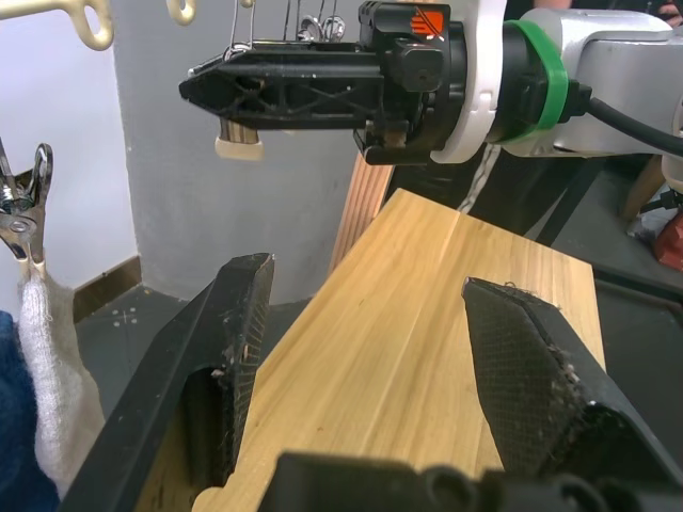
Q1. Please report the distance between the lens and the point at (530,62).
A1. 15.6 centimeters

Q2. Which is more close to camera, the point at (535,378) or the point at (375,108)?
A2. The point at (535,378)

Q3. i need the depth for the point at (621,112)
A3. 16.3 centimeters

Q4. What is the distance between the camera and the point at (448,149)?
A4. 17.2 centimeters

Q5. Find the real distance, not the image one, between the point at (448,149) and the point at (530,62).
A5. 4.3 centimeters

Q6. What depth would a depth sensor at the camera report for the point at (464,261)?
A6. 50.3 centimeters

